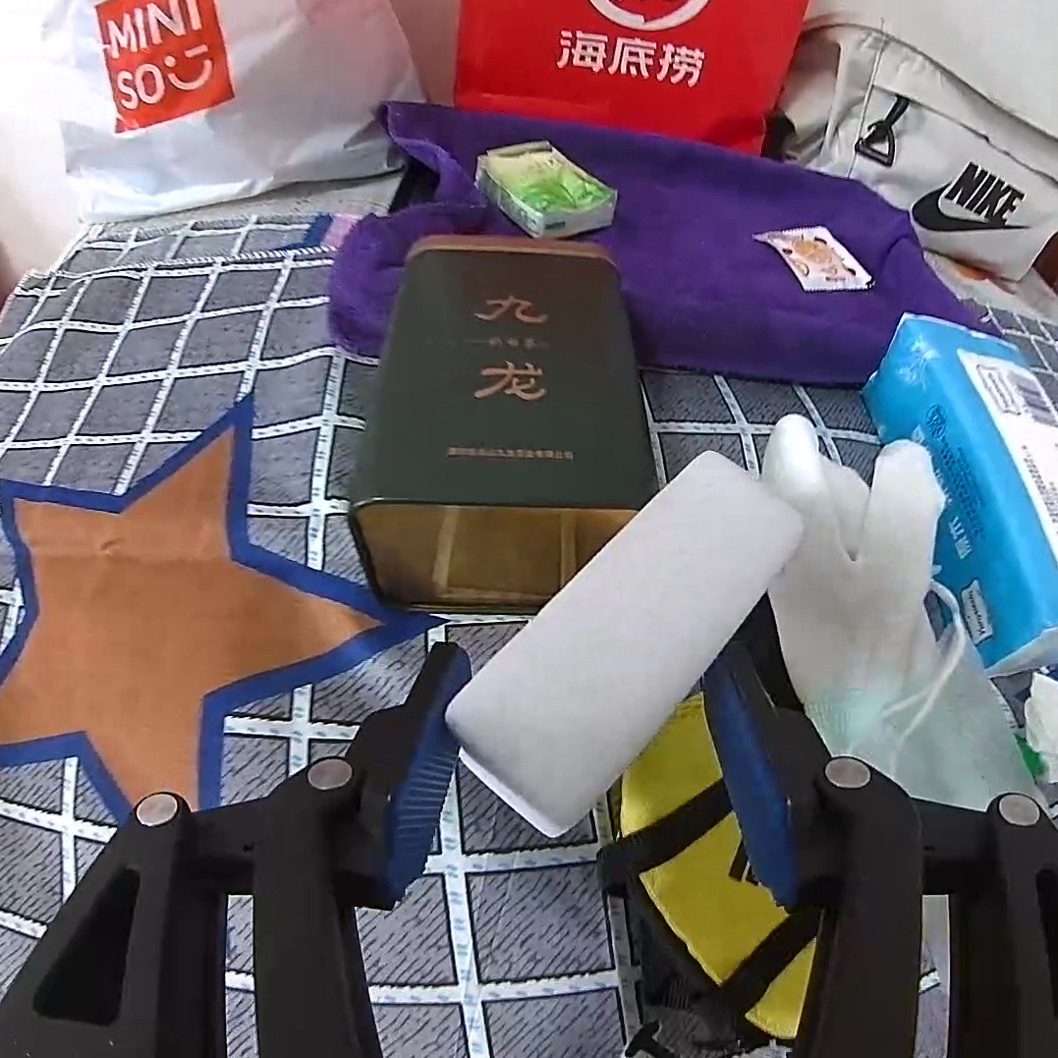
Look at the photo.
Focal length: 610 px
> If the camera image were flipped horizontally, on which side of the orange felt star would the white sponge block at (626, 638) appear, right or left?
Left
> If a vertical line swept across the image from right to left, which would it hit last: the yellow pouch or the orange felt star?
The orange felt star
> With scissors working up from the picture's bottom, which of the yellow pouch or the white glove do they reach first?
The yellow pouch
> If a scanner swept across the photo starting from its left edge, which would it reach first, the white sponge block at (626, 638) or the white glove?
The white sponge block
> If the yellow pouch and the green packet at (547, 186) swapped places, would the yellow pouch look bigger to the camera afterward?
No
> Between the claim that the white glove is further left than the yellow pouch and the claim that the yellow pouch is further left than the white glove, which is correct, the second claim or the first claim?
The second claim
